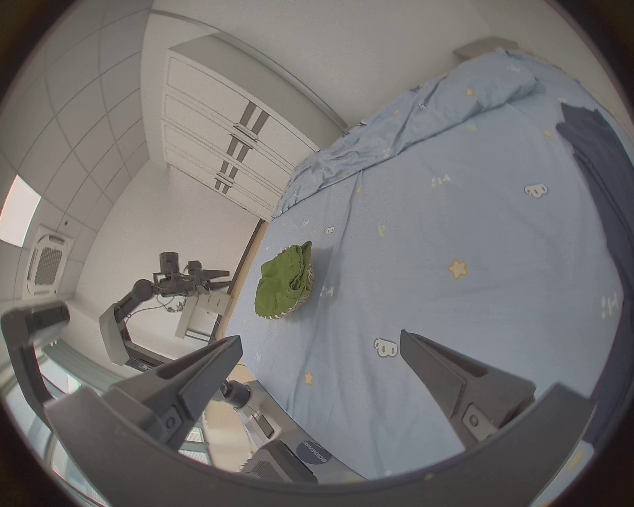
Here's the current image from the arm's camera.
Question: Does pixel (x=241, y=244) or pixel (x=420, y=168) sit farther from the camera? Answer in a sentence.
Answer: Comparing pixel (x=241, y=244) with pixel (x=420, y=168), the object at greater depth is pixel (x=241, y=244).

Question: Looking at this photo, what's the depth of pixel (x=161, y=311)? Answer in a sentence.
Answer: The range from the camera to pixel (x=161, y=311) is 7.5 feet.

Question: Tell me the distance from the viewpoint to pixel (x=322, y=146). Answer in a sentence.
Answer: The camera sees pixel (x=322, y=146) at a depth of 4.0 feet.

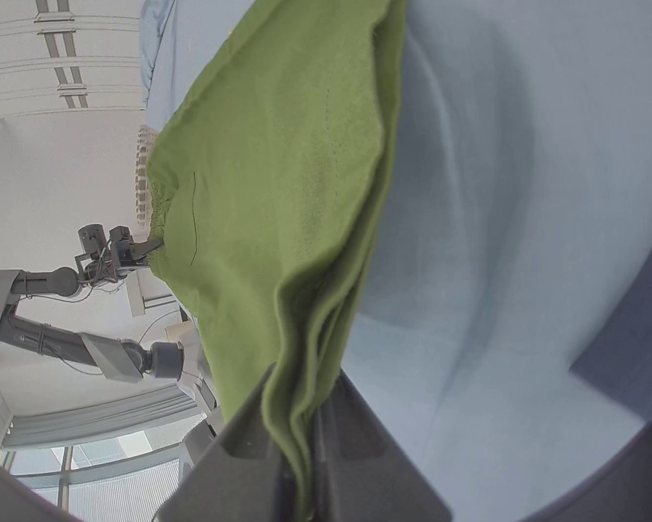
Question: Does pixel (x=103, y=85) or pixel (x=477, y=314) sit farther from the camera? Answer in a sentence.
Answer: Comparing pixel (x=103, y=85) with pixel (x=477, y=314), the object at greater depth is pixel (x=103, y=85).

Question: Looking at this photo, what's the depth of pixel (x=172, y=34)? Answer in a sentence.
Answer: The range from the camera to pixel (x=172, y=34) is 1.3 feet.

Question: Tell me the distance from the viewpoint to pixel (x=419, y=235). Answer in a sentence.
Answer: The camera sees pixel (x=419, y=235) at a depth of 0.4 feet.

